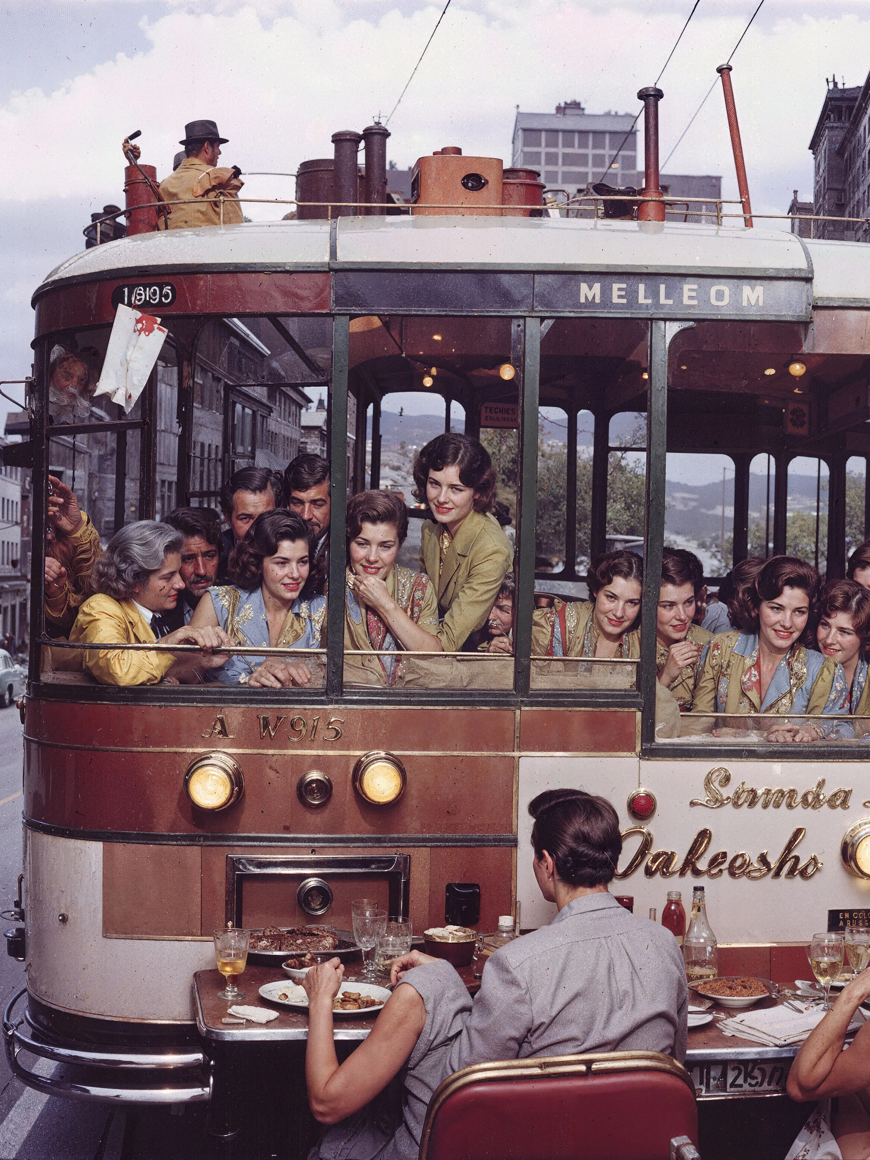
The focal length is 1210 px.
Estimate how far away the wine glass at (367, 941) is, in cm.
400.4
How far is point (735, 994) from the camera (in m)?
4.121
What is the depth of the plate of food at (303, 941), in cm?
418.0
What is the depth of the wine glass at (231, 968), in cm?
395.1
